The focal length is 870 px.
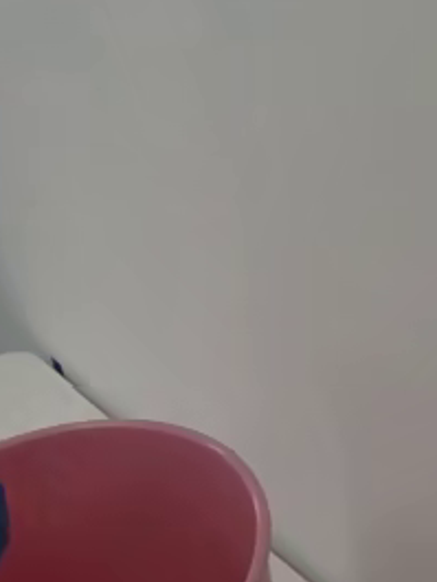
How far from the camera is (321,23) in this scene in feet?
1.147

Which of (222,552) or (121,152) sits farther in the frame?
(121,152)

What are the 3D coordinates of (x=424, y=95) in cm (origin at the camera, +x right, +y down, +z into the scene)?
(7.7, -7.3, 31.5)

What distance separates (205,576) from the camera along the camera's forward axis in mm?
376

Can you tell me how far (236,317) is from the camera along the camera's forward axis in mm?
519

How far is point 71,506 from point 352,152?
0.629ft

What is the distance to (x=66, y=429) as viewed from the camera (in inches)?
14.58

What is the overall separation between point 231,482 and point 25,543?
10.8 centimetres

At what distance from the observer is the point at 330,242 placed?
1.328 feet

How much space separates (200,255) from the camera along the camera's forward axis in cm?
52.5

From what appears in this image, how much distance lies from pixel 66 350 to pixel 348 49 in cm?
53.9

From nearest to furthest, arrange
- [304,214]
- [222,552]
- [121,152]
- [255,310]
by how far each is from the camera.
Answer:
[222,552]
[304,214]
[255,310]
[121,152]

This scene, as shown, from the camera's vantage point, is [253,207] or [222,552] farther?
[253,207]

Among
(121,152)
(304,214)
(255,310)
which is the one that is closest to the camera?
(304,214)

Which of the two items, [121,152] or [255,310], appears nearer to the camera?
[255,310]

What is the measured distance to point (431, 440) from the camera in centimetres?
39.7

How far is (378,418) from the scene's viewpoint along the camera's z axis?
1.401 feet

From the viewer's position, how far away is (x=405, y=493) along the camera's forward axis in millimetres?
433

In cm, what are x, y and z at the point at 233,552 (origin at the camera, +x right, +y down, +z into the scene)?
(0.7, 10.2, 34.6)

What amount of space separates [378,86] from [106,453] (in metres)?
0.186

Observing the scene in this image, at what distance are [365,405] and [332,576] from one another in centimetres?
16.5

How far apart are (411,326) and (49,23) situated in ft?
1.139

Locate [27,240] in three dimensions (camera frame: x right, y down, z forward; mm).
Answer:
(-167, -46, 789)
